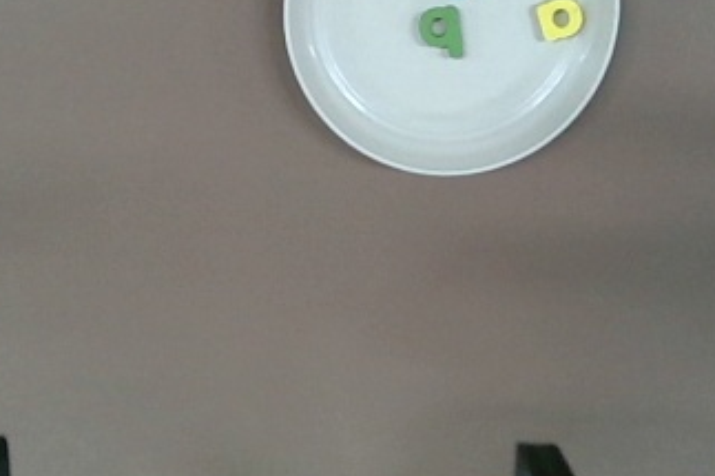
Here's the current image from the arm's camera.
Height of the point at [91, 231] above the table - 0.00 m
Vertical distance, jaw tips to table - 0.40 m
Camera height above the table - 0.54 m
